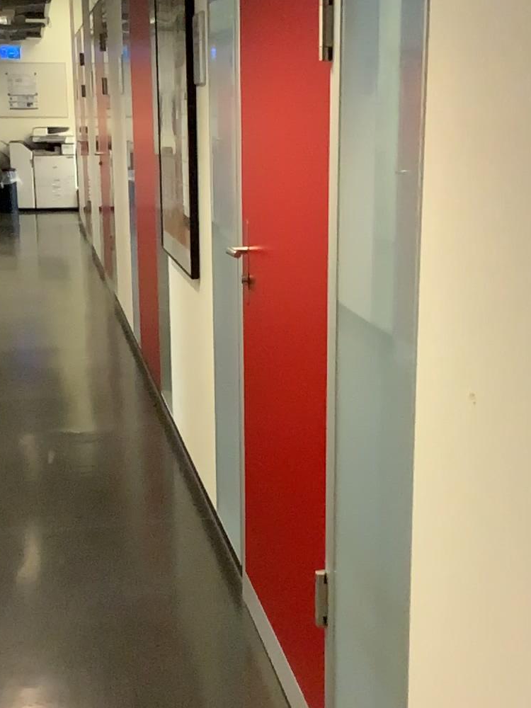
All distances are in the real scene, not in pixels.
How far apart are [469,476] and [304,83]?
4.18 ft

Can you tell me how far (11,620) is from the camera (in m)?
3.20

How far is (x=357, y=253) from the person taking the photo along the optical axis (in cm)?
206

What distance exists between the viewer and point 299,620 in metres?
2.72

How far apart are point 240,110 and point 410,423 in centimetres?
136

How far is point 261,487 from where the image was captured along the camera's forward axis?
2.95 meters

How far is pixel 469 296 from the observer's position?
1494 millimetres

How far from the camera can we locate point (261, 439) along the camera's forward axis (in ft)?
9.63

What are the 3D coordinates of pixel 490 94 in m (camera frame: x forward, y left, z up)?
(1.39, -0.27, 0.32)

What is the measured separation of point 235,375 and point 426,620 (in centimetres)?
151

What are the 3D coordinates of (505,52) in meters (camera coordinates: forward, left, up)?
(1.34, -0.28, 0.35)

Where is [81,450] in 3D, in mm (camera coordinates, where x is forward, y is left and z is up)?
(4846, 794, -415)

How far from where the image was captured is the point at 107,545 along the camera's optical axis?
3.76 metres

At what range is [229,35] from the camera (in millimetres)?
2998

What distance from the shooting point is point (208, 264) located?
3604mm
